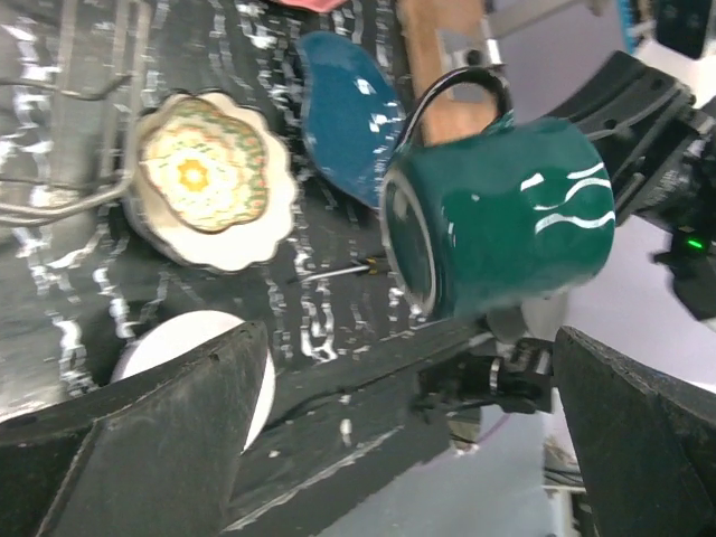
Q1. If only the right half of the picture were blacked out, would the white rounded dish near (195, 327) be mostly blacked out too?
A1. no

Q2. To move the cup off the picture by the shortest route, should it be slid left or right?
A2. right

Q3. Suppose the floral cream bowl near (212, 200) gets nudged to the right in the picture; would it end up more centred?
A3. yes

